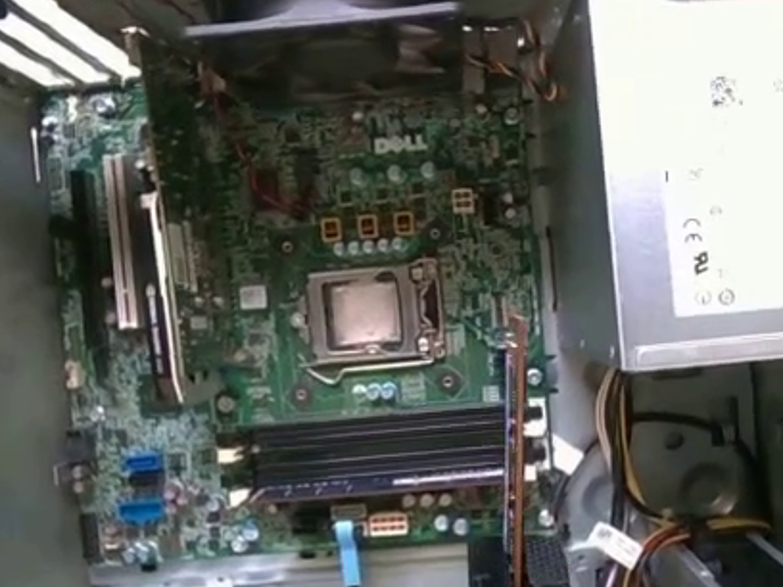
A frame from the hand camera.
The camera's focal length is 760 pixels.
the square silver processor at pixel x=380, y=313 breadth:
5 cm
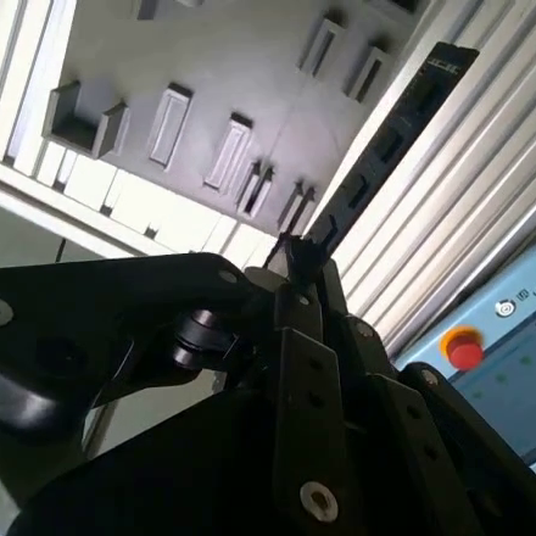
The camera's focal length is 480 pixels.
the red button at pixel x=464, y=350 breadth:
3 cm
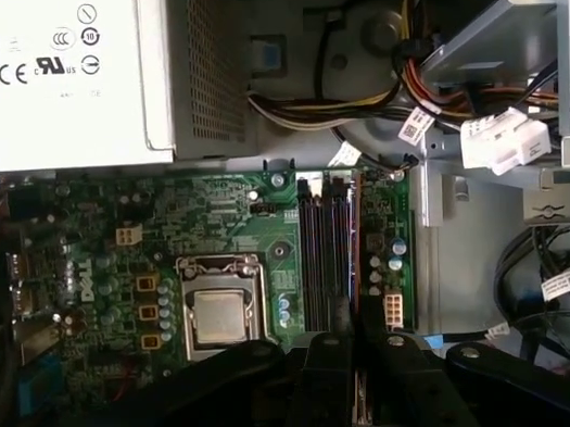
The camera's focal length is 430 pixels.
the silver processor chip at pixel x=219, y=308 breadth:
3 cm
